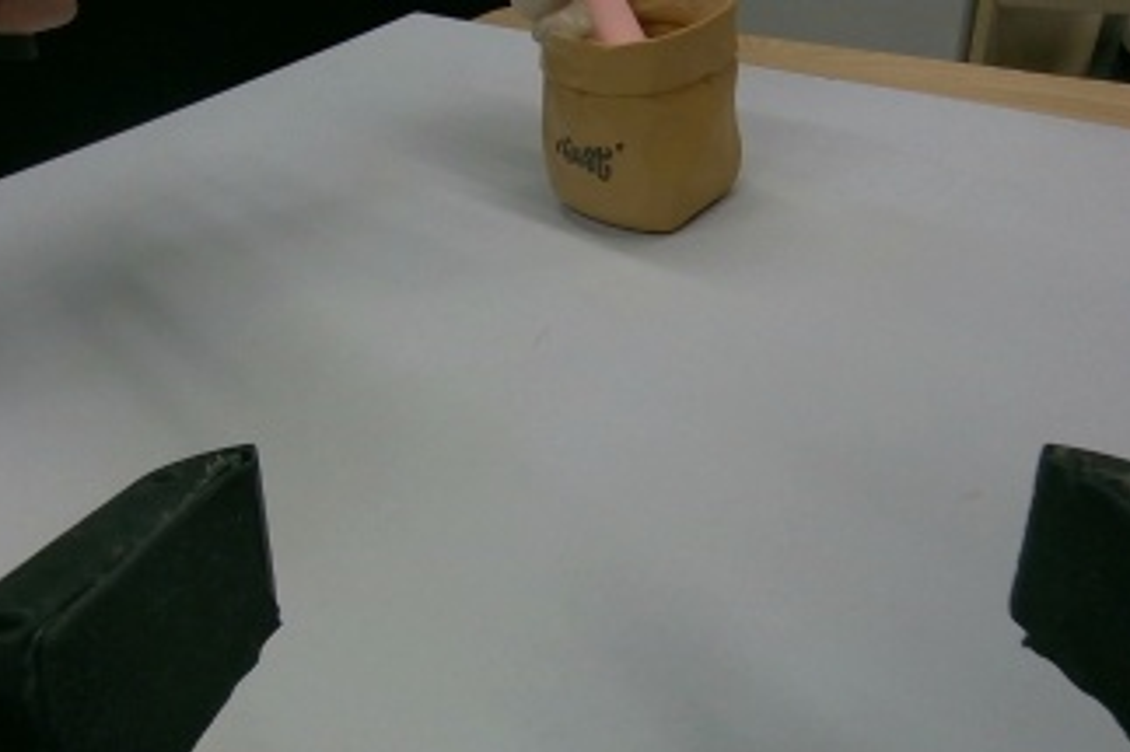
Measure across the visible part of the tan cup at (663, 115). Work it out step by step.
Physical size ~ 7.6 cm
Endpoints: (544, 115), (732, 115)
Apparent size = 732 - 544 = 188 px
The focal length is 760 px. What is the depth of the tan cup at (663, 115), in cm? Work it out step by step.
Distance from the camera = focal length * physical size / apparent size = 760 * 7.6 / 188 = 30.7 cm
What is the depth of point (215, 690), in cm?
7.6
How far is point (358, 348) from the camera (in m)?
0.293
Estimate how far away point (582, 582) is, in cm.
19.5
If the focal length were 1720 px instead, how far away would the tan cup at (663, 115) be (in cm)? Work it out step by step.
Distance from the camera = focal length * physical size / apparent size = 1720 * 7.6 / 188 = 69.5 cm
